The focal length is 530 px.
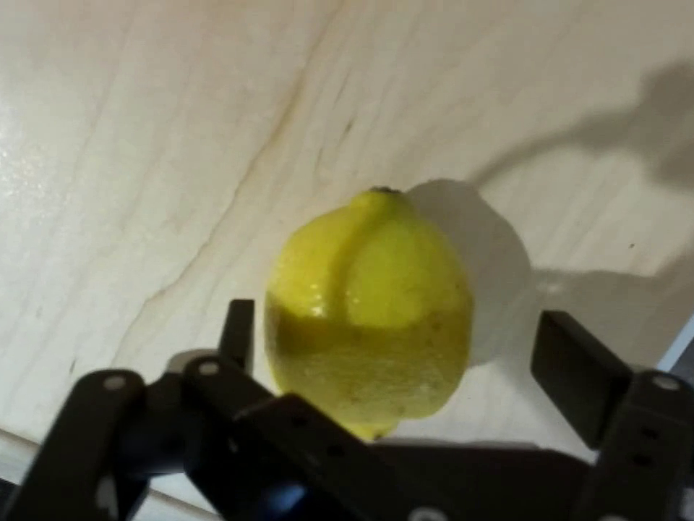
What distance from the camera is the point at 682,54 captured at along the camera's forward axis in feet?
0.66

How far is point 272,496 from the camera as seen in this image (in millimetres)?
99

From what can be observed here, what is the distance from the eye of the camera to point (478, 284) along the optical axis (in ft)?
0.70

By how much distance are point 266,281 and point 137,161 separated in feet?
0.21

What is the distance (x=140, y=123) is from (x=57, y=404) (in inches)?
4.57

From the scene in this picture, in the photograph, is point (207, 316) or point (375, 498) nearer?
point (375, 498)

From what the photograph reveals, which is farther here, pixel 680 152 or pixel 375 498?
pixel 680 152

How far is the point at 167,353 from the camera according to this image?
20.4 centimetres

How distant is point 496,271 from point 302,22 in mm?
118

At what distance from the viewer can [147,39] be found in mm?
174

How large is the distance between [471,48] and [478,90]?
1.4 centimetres

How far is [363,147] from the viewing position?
19.4 centimetres

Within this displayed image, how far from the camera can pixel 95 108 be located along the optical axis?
0.582 ft

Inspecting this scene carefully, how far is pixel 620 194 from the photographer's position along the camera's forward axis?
21.3 cm

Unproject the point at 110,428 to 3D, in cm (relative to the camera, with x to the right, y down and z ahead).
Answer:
(-4.2, 3.0, 9.1)

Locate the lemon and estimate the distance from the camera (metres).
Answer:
[374,267], 0.151 metres

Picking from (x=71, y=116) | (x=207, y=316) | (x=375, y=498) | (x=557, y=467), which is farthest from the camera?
(x=207, y=316)

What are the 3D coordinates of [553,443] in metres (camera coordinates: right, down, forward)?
(0.090, 0.080, 0.239)
